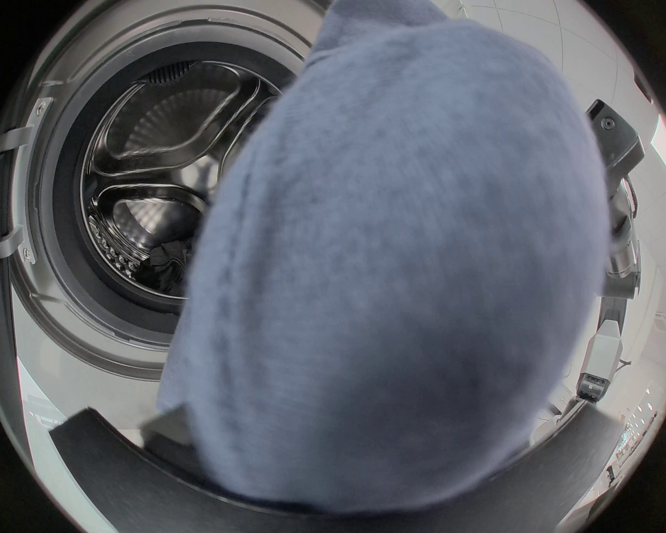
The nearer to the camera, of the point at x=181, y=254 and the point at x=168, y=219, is the point at x=181, y=254.
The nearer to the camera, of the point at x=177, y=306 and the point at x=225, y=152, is the point at x=177, y=306.
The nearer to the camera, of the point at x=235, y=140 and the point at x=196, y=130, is the point at x=196, y=130.
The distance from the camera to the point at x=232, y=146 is 30.8 cm.
